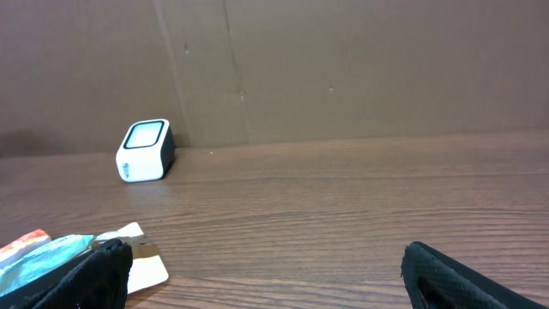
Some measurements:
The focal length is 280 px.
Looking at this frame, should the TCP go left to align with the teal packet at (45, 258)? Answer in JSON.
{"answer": true}

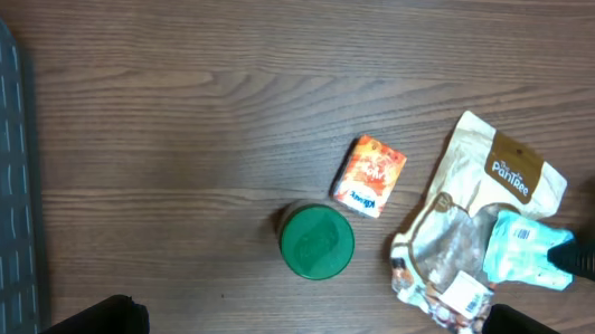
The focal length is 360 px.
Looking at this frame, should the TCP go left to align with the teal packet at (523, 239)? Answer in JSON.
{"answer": false}

